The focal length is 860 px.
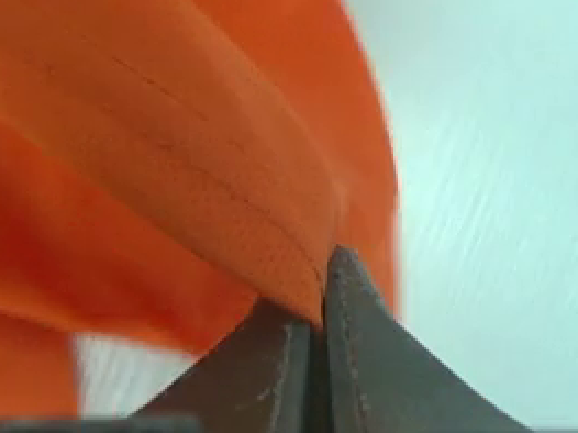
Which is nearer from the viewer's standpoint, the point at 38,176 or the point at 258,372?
the point at 258,372

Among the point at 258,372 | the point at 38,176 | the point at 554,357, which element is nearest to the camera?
the point at 258,372

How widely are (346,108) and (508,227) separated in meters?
0.08

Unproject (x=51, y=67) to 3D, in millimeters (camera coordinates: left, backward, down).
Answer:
(43, -157, -27)

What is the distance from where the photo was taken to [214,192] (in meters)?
0.15

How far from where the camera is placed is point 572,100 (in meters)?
0.30

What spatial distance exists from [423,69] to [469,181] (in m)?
0.04

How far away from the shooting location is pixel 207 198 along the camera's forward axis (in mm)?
149

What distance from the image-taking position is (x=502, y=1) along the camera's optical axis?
287 millimetres

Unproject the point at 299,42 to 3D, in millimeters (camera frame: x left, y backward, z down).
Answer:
(-4, -263, -54)

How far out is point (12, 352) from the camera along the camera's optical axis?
0.817ft

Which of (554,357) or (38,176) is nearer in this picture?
(38,176)

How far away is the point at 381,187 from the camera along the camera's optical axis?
11.09 inches

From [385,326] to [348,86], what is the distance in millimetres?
175

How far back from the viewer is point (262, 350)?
0.10 meters

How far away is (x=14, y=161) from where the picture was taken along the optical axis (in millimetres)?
237

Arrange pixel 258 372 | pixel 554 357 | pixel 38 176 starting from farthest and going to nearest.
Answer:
pixel 554 357 → pixel 38 176 → pixel 258 372

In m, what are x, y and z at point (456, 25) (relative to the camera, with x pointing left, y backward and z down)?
(-0.057, -0.285, -0.065)

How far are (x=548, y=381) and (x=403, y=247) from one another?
8.0cm

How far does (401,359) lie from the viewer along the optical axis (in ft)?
0.31

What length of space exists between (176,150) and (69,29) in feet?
0.10
